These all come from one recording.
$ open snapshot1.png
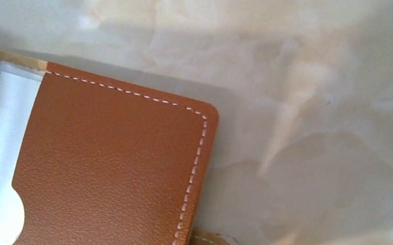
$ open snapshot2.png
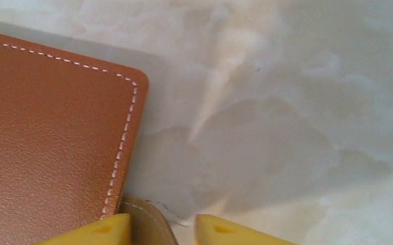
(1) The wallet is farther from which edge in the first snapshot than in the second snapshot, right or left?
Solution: left
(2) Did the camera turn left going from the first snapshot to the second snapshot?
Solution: no
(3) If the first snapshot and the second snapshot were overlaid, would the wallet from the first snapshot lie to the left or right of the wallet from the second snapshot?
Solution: right
